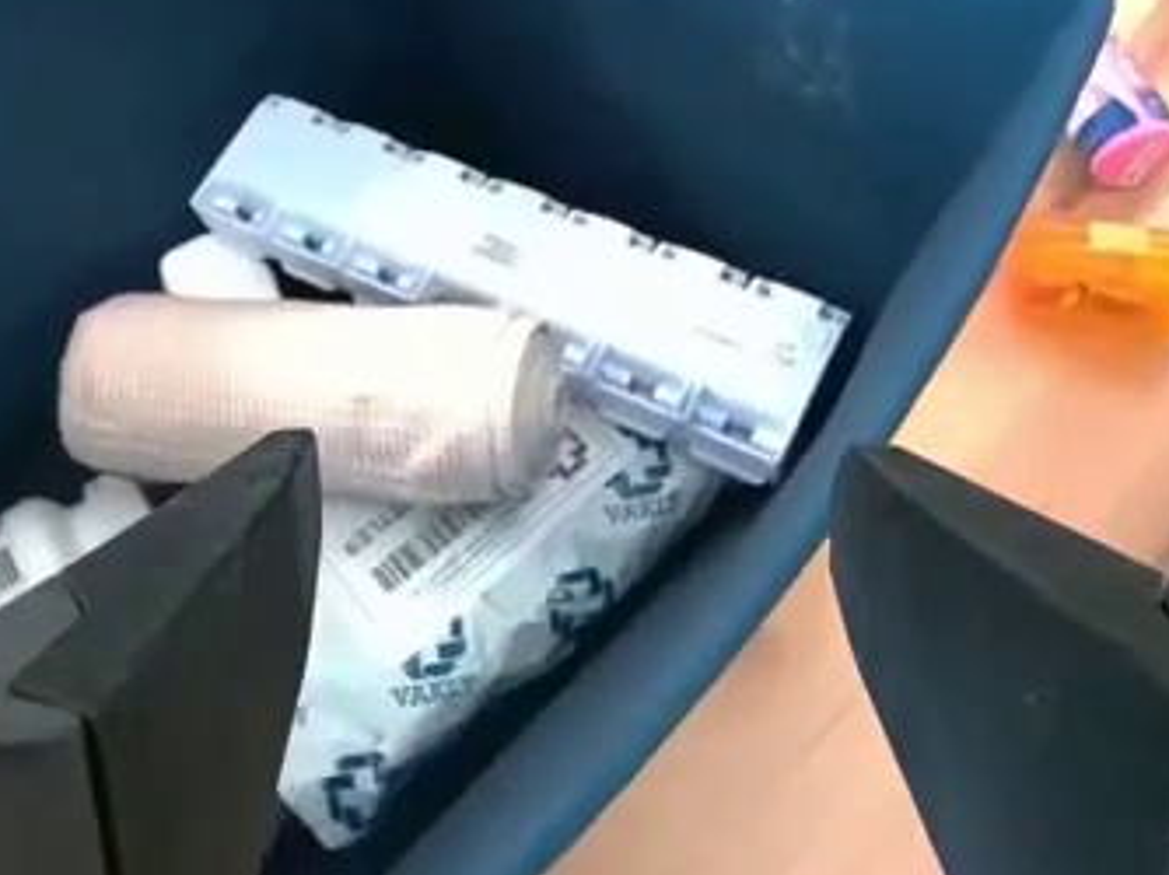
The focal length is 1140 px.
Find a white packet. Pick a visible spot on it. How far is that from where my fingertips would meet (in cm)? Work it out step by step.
Where the fingertips would meet: at (575, 482), depth ≈ 11.0 cm
White packet: at (463, 607), depth ≈ 33.9 cm
Forward = object depth - fingertip depth = 33.9 - 11.0 = 22.9 cm
Right of the fingertips ≈ -1.2 cm
Down from the fingertips ≈ 7.8 cm
Distance = √(forward² + right² + down²) = √(22.9² + (-1.2)² + 7.8²) = 24.2 cm
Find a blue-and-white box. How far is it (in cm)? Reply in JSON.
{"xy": [533, 292], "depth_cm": 36.2}
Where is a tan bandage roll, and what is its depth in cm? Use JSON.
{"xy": [316, 400], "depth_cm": 33.2}
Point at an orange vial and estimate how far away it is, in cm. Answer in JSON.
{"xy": [1111, 271], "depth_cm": 44.0}
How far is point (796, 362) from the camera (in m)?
0.335
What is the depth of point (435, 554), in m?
0.347
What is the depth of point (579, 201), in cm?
44.3
